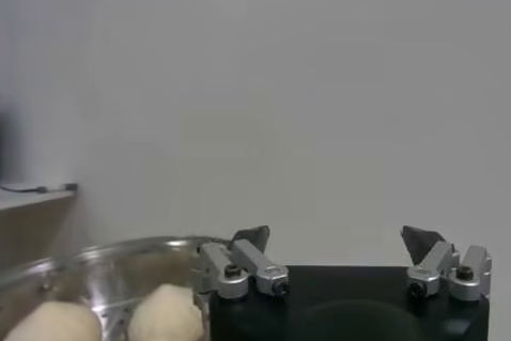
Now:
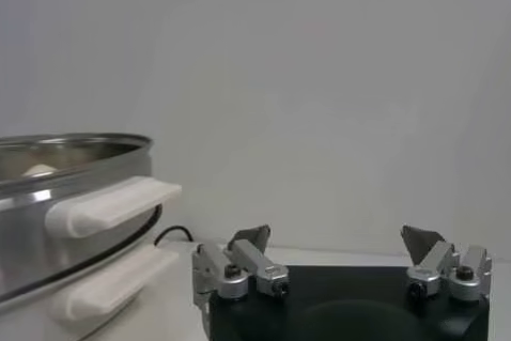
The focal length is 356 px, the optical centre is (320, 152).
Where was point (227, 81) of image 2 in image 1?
[348, 170]
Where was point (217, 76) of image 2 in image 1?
[338, 164]
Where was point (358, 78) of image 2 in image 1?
[508, 178]
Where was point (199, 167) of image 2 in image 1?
[315, 257]
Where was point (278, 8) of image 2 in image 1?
[409, 94]
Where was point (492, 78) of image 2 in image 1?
out of view
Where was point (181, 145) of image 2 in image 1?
[297, 232]
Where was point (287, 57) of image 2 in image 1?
[417, 148]
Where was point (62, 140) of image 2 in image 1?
[189, 246]
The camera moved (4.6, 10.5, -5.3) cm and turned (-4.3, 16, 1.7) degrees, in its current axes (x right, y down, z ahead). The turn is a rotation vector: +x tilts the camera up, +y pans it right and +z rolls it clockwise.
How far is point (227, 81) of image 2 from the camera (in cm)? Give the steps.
In image 1: (348, 170)
Lens distortion: small
With the camera's turn undone = (348, 170) rotated by (4.3, -16, -1.7) degrees = (248, 144)
Parallax in y = 144 − 81 = 63 px
Pixels from centre = 144 − 152 = -8 px
Depth = (focal length × move down − pixels from centre × move ahead) / parallax = (356 × 10.5 − (-8) × (-5.3)) / 63 = (3738 − 42.4) / 63 = 3695.6 / 63 = 58.7 cm
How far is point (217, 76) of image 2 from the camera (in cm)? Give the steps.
In image 1: (338, 164)
Lens distortion: small
With the camera's turn undone = (338, 164) rotated by (4.3, -16, -1.7) degrees = (237, 138)
Parallax in y = 138 − 76 = 62 px
Pixels from centre = 138 − 152 = -14 px
Depth = (focal length × move down − pixels from centre × move ahead) / parallax = (356 × 10.5 − (-14) × (-5.3)) / 62 = (3738 − 74.2) / 62 = 3663.8 / 62 = 59.1 cm
